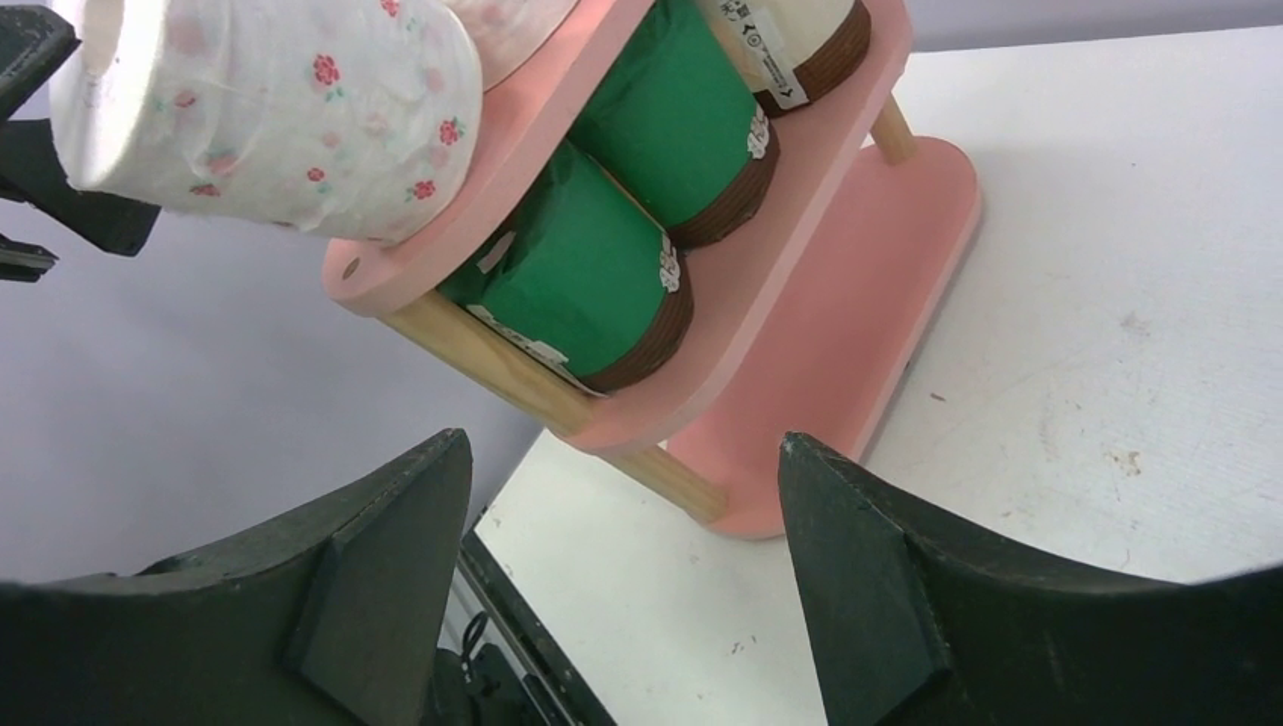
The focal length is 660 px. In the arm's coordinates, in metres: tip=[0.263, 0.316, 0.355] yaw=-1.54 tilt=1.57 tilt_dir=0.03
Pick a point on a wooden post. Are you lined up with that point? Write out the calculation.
Wooden post: at (430, 321)
Where the gripper would land if it went straight down: (1018, 714)
Error right in the picture ≈ -0.155 m
Error up in the picture ≈ 0.153 m
Picture right, in the arm's axes = (cos(yaw), sin(yaw)) = (cos(-1.54), sin(-1.54)) = (0.031, -1.000)
Picture up, in the arm's axes = (-sin(yaw), cos(yaw)) = (1.000, 0.031)
Move = error right × picture right + error up × picture up = -0.155 × (0.031, -1.000) + 0.153 × (1.000, 0.031) = (0.148, 0.160) m
Goal = tip + move = (0.263, 0.316) + (0.148, 0.160) = (0.411, 0.476) m
Length of the move = √(0.148² + 0.160²) = 0.218 m
Lined up (within 0.02 m)? 0.218 ≥ 0.02, so no
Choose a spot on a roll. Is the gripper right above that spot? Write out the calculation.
Roll: at (282, 112)
Where the gripper would land if it went straight down: (1018, 714)
Error right in the picture ≈ -0.079 m
Error up in the picture ≈ 0.118 m
Picture right, in the arm's axes = (cos(yaw), sin(yaw)) = (cos(-1.54), sin(-1.54)) = (0.031, -1.000)
Picture up, in the arm's axes = (-sin(yaw), cos(yaw)) = (1.000, 0.031)
Move = error right × picture right + error up × picture up = -0.079 × (0.031, -1.000) + 0.118 × (1.000, 0.031) = (0.116, 0.083) m
Goal = tip + move = (0.263, 0.316) + (0.116, 0.083) = (0.379, 0.399) m
Length of the move = √(0.116² + 0.083²) = 0.143 m
Lined up (within 0.02 m)? 0.143 ≥ 0.02, so no
